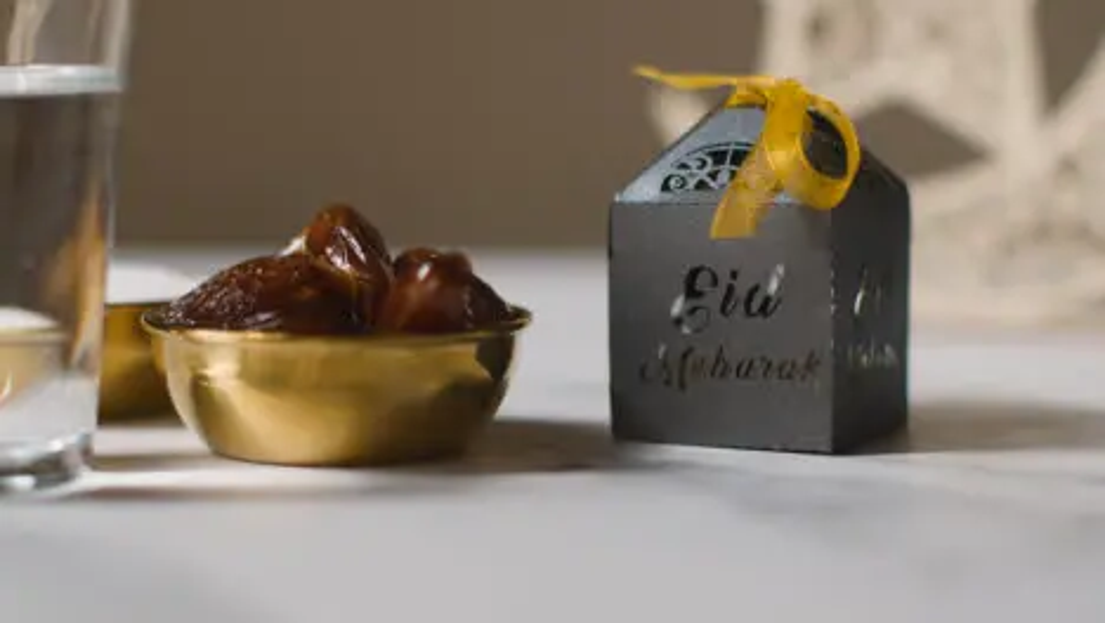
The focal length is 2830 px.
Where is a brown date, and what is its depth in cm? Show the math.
Pixel: (270, 300)
Opposite edges: (164, 312), (355, 300)
Span in the image = √((355 - 164)² + (312 - 300)²) = 191 px
True span ≈ 4.1 cm
Distance = focal length · true span / span in the image = 2830 · 4.1 / 191 = 60.7 cm
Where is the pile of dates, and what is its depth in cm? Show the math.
Pixel: (343, 289)
Opposite edges: (164, 310), (489, 286)
Span in the image = √((489 - 164)² + (310 - 286)²) = 326 px
True span ≈ 7.0 cm
Distance = focal length · true span / span in the image = 2830 · 7.0 / 326 = 60.8 cm
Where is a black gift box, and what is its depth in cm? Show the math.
Pixel: (756, 303)
Opposite edges: (633, 182), (888, 433)
Span in the image = √((888 - 633)² + (433 - 182)²) = 358 px
True span ≈ 8.0 cm
Distance = focal length · true span / span in the image = 2830 · 8.0 / 358 = 63.2 cm
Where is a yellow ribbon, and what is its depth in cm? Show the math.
Pixel: (773, 147)
Opposite edges: (709, 74), (820, 208)
Span in the image = √((820 - 709)² + (208 - 74)²) = 174 px
True span ≈ 3.8 cm
Distance = focal length · true span / span in the image = 2830 · 3.8 / 174 = 61.8 cm
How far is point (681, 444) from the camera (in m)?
0.637
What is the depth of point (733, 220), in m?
0.625
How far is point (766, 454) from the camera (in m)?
0.625
